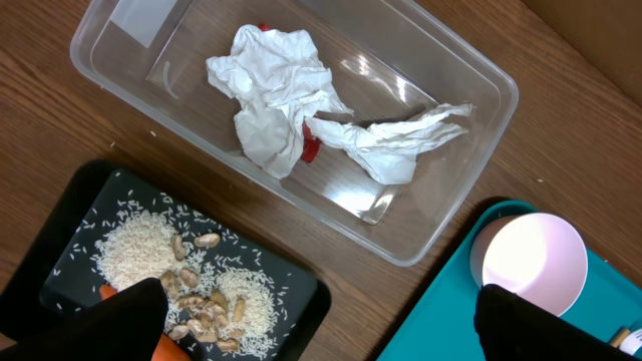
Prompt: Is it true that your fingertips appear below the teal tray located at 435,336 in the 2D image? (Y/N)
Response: N.

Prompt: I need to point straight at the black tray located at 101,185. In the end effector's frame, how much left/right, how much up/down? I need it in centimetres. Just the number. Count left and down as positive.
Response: (22, 7)

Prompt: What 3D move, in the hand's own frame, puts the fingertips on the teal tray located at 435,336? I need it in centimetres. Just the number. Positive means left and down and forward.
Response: (-13, 26, 19)

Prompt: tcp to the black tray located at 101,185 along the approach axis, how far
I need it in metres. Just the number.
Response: 0.22

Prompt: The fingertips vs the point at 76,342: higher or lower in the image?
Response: Higher.

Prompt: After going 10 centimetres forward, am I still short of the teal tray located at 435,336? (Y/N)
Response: Y.

